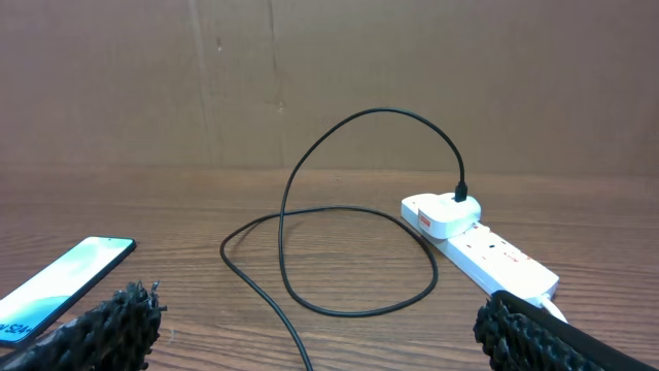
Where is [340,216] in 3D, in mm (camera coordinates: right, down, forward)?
(20, 47, 484)

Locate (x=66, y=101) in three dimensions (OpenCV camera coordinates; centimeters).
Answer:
(-52.1, -16.6, 66.3)

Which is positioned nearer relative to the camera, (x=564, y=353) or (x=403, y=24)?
(x=564, y=353)

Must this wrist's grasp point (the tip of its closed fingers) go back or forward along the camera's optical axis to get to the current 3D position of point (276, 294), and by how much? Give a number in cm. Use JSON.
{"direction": "forward", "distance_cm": 25.5}

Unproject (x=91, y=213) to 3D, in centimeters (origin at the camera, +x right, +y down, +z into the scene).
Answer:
(-36.8, 4.6, 51.8)

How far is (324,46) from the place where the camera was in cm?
55.7

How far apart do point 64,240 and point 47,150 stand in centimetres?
38.7

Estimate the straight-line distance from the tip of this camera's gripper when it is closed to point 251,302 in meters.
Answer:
0.272

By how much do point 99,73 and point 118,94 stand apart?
0.049m

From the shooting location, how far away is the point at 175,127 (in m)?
0.653

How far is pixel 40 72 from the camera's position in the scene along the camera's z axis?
645 mm

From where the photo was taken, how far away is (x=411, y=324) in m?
0.309

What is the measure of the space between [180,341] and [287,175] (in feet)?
1.192

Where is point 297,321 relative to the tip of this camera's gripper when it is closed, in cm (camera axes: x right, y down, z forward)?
(-2.8, 9.6, 22.4)

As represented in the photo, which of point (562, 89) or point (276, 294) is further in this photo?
point (562, 89)

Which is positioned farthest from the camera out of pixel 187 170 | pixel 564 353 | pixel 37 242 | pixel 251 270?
pixel 187 170

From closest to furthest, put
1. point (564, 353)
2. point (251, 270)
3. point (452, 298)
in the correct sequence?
1. point (564, 353)
2. point (452, 298)
3. point (251, 270)

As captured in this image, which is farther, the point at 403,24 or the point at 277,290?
the point at 403,24

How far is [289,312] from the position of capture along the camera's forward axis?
328mm

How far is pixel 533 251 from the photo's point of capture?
1.298 feet

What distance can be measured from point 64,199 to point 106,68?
0.829 ft

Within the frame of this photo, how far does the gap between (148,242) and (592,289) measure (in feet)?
1.709

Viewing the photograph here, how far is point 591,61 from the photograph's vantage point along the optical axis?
51.0 cm

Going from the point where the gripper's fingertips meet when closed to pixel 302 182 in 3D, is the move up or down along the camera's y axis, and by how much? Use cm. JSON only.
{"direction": "up", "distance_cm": 3.7}

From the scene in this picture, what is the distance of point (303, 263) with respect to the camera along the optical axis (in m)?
0.394

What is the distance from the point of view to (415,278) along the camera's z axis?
1.191 ft

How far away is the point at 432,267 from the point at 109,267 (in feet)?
1.236
